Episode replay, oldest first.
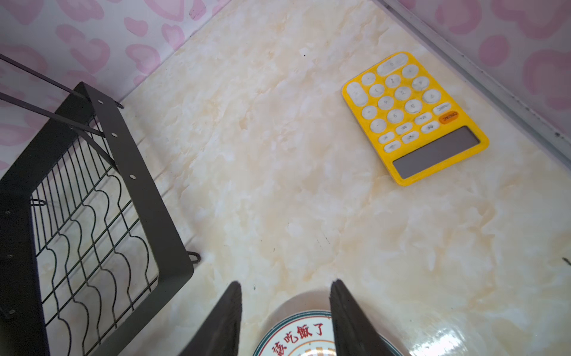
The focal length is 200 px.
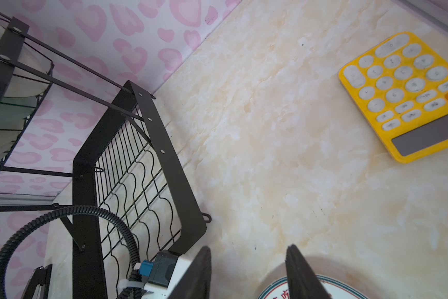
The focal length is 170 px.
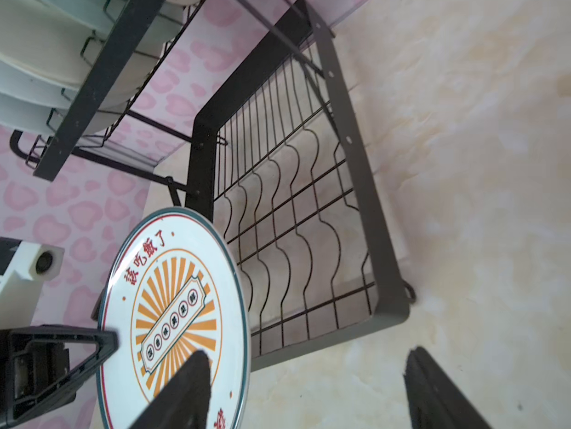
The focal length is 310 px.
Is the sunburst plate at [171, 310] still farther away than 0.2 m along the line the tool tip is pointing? no
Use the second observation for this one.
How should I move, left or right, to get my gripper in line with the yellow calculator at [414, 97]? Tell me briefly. For the yellow calculator at [414, 97], it's right.
